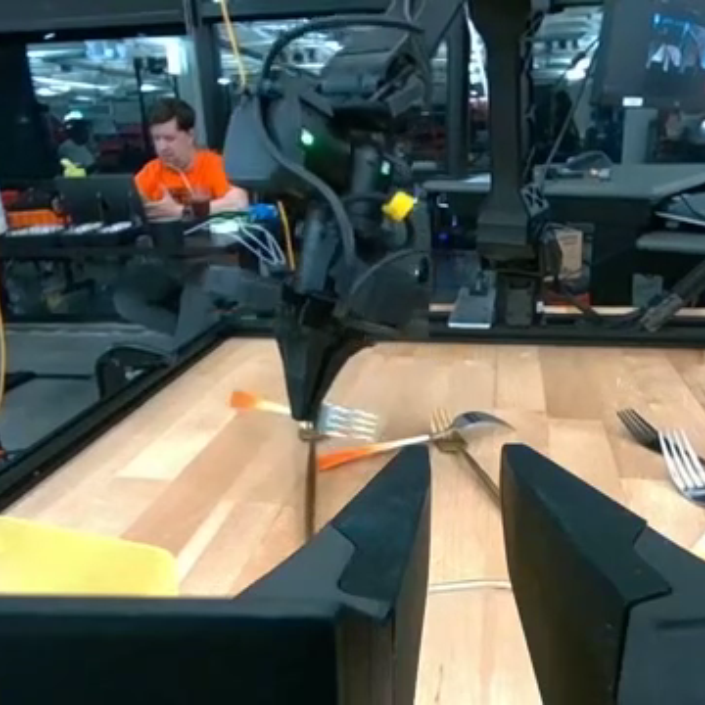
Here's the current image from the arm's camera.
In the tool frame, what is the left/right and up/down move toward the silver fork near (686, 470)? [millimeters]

right: 195 mm, down: 178 mm

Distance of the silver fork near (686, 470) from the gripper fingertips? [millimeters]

roughly 406 mm

